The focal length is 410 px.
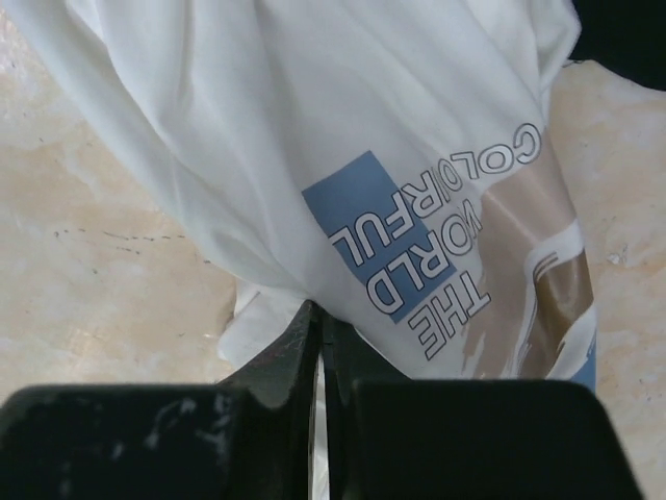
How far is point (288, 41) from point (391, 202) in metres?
0.065

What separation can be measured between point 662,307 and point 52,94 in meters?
0.318

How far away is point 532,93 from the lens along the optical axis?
0.507 feet

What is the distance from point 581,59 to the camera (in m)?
0.163

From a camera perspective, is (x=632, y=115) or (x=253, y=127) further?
(x=632, y=115)

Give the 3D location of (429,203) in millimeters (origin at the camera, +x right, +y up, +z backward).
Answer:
(35, 18, -147)

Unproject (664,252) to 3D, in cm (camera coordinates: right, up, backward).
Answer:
(17.8, 0.0, -21.6)

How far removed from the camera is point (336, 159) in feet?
0.457

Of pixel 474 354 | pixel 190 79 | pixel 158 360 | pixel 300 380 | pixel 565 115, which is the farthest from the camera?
pixel 158 360

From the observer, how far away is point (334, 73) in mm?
142

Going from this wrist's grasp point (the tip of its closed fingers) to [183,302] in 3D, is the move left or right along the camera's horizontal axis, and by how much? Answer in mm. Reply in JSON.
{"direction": "left", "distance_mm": 66}

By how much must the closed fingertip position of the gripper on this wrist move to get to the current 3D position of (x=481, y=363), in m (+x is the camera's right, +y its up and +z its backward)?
(0.060, -0.021, -0.004)

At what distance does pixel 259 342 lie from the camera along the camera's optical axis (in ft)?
0.616

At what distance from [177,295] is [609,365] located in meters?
0.253

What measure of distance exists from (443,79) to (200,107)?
87mm

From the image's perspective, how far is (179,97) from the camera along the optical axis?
127 mm

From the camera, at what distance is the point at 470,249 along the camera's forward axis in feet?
0.499

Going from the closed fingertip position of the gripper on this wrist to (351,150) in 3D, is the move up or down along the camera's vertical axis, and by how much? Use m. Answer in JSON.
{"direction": "up", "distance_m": 0.056}

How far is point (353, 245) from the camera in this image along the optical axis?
13.7cm

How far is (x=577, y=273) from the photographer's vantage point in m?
0.170

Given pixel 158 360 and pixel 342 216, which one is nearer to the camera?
pixel 342 216

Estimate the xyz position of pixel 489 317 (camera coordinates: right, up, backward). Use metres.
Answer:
(0.060, -0.024, -0.156)

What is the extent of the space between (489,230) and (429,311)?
0.045 m

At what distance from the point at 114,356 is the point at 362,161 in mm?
154

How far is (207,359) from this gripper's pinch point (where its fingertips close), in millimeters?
89

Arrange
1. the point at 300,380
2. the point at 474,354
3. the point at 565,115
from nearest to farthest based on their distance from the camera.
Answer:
the point at 300,380, the point at 474,354, the point at 565,115

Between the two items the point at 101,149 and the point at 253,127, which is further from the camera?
the point at 101,149
